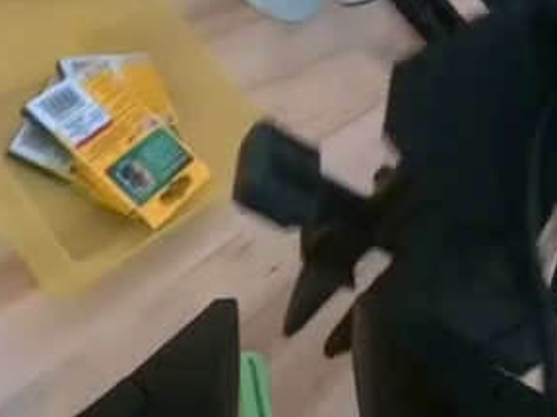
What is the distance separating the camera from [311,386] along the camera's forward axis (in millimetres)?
458

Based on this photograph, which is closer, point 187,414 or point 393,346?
point 187,414

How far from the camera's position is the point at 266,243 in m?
0.498

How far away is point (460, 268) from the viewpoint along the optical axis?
229mm

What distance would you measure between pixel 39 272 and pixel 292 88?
31.0cm

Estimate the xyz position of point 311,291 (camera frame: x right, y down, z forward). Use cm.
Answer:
(1.6, 4.3, 32.2)

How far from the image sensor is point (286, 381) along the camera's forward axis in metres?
0.449

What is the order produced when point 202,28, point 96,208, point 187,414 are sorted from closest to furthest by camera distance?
point 187,414, point 96,208, point 202,28

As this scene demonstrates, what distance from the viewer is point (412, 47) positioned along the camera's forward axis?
745mm

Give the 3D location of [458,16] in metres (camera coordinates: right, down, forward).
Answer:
(0.225, -0.241, 0.800)

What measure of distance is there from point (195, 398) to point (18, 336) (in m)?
0.337

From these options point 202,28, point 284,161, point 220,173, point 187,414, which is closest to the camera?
point 187,414

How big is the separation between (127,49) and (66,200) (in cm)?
14.7

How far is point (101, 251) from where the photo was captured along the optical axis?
0.417 metres

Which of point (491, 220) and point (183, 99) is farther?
point (183, 99)

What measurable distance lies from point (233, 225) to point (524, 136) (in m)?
0.324

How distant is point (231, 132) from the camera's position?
1.571 feet

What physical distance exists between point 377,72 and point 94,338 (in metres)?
0.431

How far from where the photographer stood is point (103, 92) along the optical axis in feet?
1.435

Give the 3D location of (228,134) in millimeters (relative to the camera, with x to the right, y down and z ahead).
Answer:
(-39, -56, 481)

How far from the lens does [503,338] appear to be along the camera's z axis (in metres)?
0.237

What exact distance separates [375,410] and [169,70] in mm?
428

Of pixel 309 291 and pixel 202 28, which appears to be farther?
pixel 202 28
